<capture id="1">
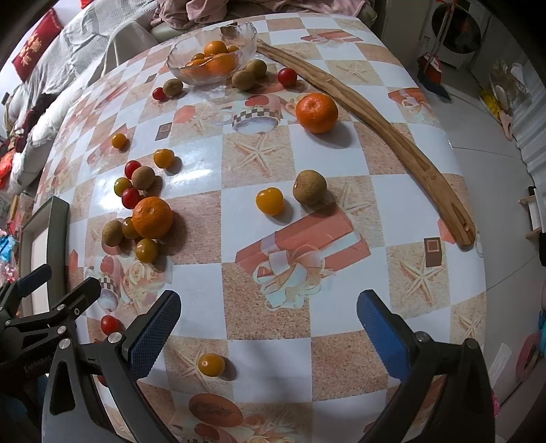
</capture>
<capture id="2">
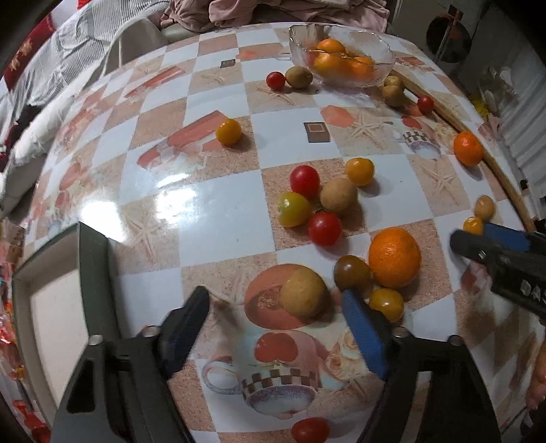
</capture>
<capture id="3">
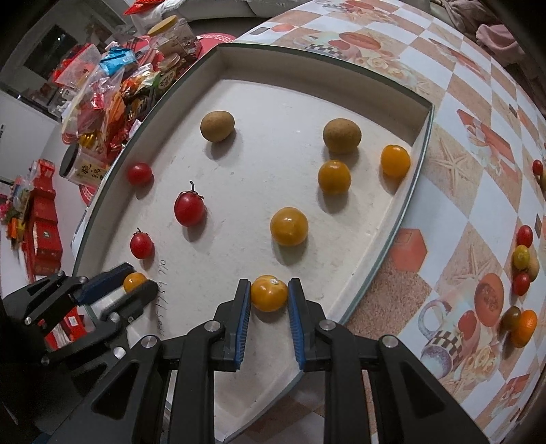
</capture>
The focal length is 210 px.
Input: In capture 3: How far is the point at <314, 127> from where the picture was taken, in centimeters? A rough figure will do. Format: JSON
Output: {"estimate_cm": 14}
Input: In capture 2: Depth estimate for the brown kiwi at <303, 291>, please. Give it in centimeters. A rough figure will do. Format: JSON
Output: {"estimate_cm": 11}
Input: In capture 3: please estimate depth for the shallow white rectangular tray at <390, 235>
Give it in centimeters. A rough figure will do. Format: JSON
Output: {"estimate_cm": 9}
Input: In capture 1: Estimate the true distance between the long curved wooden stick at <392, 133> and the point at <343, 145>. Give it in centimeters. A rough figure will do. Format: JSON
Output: {"estimate_cm": 5}
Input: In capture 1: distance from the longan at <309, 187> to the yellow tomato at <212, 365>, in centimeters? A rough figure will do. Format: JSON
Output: {"estimate_cm": 15}
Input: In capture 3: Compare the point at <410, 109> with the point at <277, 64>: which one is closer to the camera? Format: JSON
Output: {"estimate": "point at <410, 109>"}
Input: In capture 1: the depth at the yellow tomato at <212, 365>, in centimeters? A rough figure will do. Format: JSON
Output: {"estimate_cm": 13}
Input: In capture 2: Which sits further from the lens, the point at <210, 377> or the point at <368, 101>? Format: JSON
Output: {"estimate": "point at <368, 101>"}
